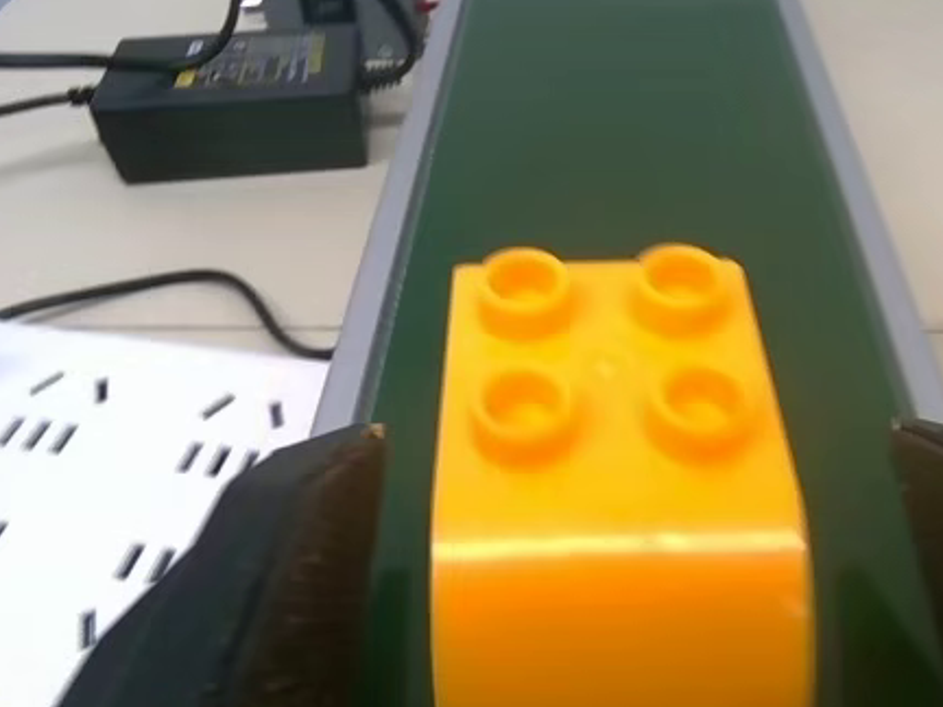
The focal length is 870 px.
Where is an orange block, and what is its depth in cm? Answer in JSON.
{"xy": [621, 529], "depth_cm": 7.7}
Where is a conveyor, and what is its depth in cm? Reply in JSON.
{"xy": [614, 42], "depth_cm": 20.7}
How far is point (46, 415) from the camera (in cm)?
19.2
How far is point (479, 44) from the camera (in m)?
0.206
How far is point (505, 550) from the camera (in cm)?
7.6
